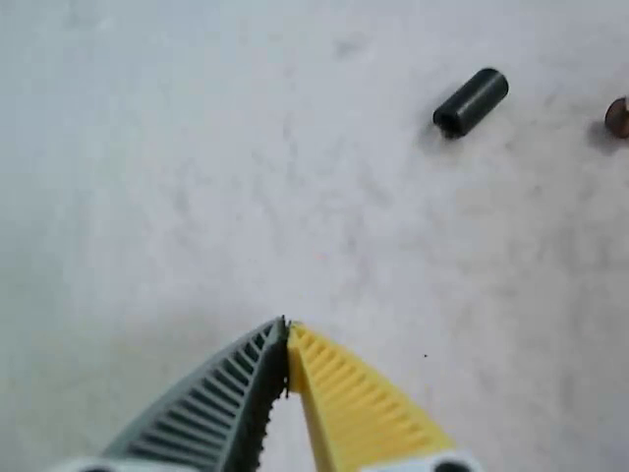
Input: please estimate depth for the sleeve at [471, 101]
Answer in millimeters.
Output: 195
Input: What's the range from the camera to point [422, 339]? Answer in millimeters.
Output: 168
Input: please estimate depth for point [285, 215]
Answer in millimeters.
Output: 192
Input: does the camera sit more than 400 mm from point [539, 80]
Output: nope
